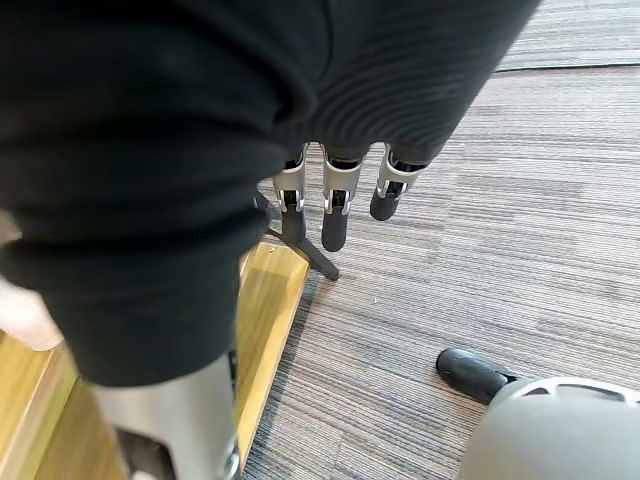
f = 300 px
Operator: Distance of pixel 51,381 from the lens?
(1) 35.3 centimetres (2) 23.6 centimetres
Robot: (2)
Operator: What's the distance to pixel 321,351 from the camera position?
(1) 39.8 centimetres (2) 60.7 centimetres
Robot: (2)
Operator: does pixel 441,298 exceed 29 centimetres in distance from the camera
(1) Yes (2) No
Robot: (1)
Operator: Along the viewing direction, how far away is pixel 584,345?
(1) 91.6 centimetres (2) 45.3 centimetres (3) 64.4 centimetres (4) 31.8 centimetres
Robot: (2)
